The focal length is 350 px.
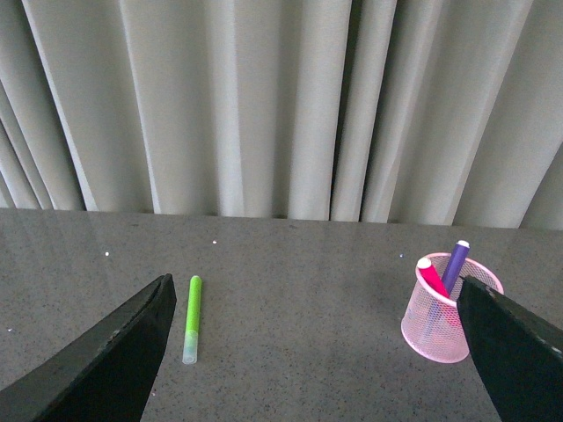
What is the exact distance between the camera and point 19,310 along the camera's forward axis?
1.449 ft

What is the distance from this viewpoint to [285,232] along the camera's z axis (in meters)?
0.626

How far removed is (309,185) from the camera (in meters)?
0.629

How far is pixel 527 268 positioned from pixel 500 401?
603 mm

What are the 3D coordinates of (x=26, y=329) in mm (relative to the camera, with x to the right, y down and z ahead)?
(-306, 136, 418)

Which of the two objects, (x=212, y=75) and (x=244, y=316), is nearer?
(x=244, y=316)

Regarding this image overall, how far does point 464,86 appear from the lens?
0.547m

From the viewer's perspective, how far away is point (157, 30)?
0.492 meters

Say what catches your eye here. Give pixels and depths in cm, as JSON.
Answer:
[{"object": "cup", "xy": [437, 326], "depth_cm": 38.2}]

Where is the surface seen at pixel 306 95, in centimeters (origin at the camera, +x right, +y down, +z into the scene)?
(3.9, -18.9, 54.7)

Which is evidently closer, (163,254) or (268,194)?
(163,254)

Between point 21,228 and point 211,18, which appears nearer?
point 211,18

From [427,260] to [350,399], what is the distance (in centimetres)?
17.6

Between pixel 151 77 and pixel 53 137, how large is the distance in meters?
0.207

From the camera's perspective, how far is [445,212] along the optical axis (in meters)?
0.657

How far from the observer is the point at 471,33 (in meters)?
0.511

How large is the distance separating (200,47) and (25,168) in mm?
369

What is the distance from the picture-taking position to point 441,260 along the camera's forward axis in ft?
1.394
